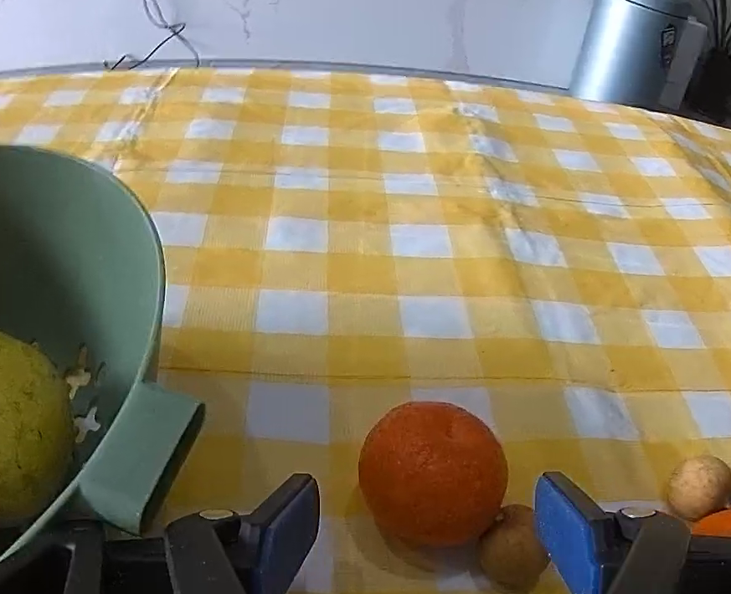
(1) Could you estimate how far the small brown longan near column 513, row 547 is from the camera in cm?
Solution: 17.3
(2) As seen in the photo, which lies farther from the camera: pixel column 424, row 335 or the green bowl near column 136, row 248?
Solution: pixel column 424, row 335
(3) Compare the depth of the orange near column 431, row 474 and pixel column 441, row 137; which is closer to the camera?
Solution: orange near column 431, row 474
(4) Is the distance from the camera to pixel column 87, row 15 greater than the distance to pixel column 522, row 67?
Solution: nope
(5) Range to pixel column 410, row 151 in cm?
Solution: 39.1
(6) Give me the range from the camera to pixel column 445, row 180. I need it in cm.
Solution: 36.5
